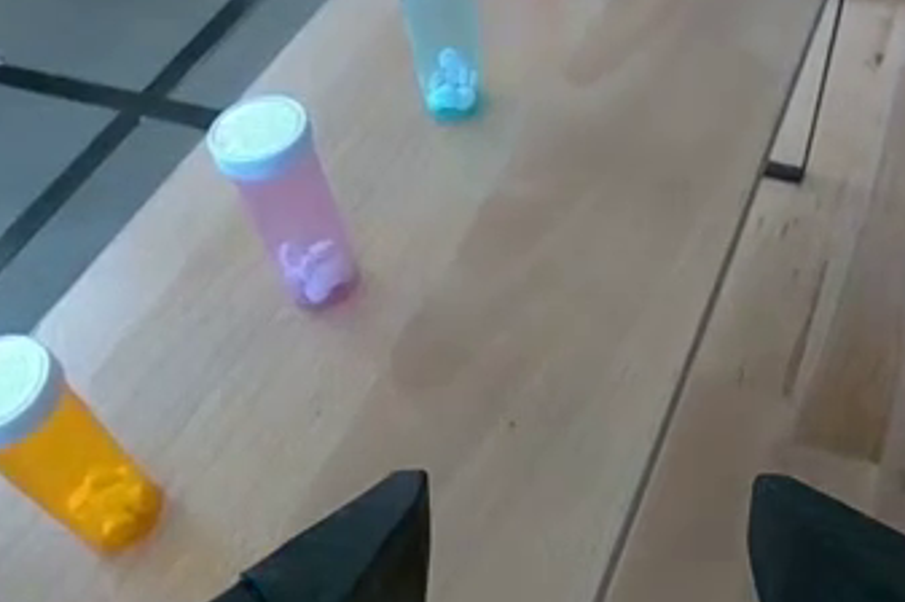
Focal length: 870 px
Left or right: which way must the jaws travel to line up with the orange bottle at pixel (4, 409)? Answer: Left
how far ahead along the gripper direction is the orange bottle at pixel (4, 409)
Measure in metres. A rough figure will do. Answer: 0.07 m
